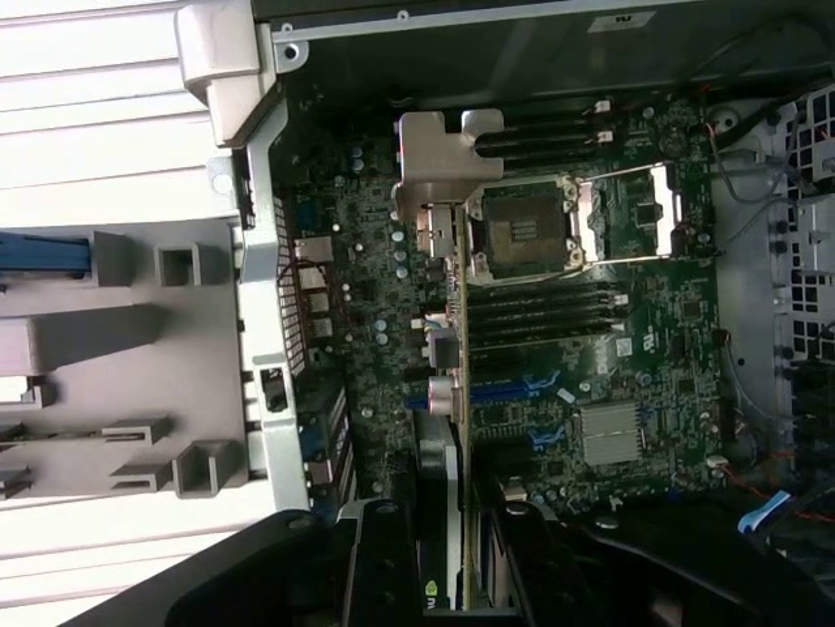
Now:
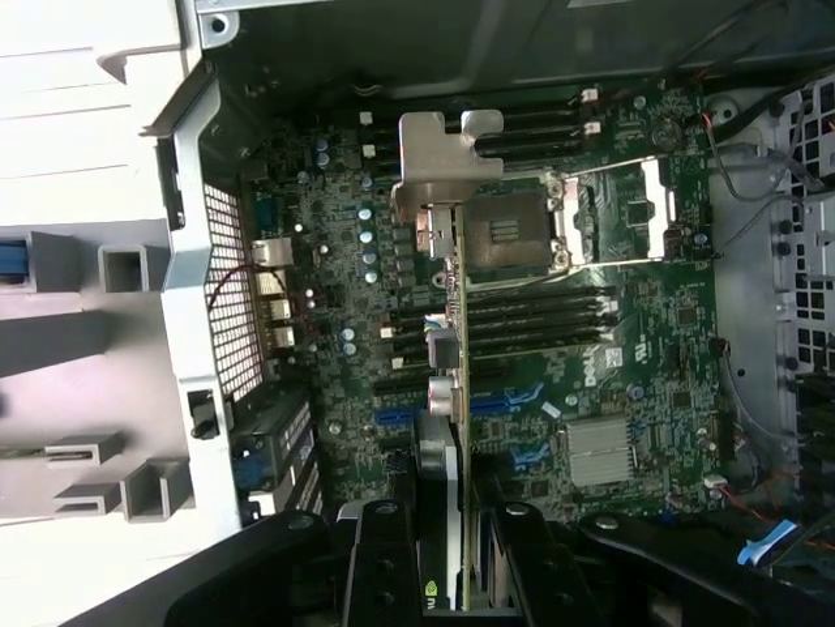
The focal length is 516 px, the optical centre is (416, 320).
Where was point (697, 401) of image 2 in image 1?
[700, 388]
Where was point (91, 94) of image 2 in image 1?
[144, 104]
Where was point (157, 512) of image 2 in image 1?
[206, 488]
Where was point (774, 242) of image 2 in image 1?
[771, 241]
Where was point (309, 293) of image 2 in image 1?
[346, 287]
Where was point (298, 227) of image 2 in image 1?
[335, 227]
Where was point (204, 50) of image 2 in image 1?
[278, 74]
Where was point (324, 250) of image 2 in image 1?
[359, 247]
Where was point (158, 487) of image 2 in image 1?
[206, 466]
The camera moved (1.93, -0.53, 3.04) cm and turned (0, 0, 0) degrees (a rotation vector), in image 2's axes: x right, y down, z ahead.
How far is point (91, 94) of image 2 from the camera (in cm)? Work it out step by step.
Same point in image 1: (144, 104)
Lens distortion: small
Corrected for the turn = (144, 104) rotated by (0, 0, 0) degrees = (144, 104)
Disparity in x = 144 - 91 = 53 px
Pixels from centre = 144 - 416 = -272 px
Depth = (focal length * move right - pixels from centre * move ahead) / disparity = (516 * 1.93 - (-272) * 3.04) / 53 = (995.88 - (-826.88)) / 53 = 1822.76 / 53 = 34.4 cm
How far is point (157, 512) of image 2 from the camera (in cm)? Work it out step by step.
Same point in image 1: (206, 488)
Lens distortion: small
Corrected for the turn = (206, 488) rotated by (0, 0, 0) degrees = (206, 488)
Disparity in x = 206 - 157 = 49 px
Pixels from centre = 206 - 416 = -210 px
Depth = (focal length * move right - pixels from centre * move ahead) / disparity = (516 * 1.93 - (-210) * 3.04) / 49 = (995.88 - (-638.4)) / 49 = 1634.28 / 49 = 33.4 cm
